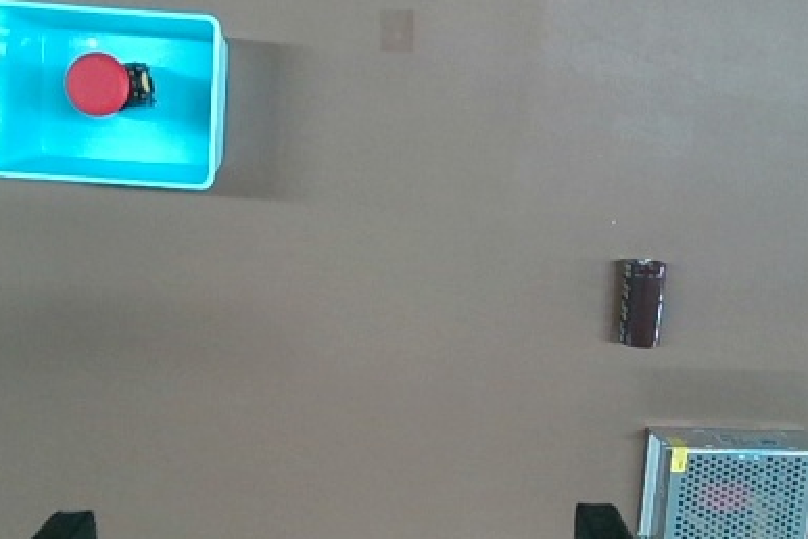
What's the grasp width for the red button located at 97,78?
3.9 centimeters
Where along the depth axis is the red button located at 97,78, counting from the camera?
49.3 centimeters
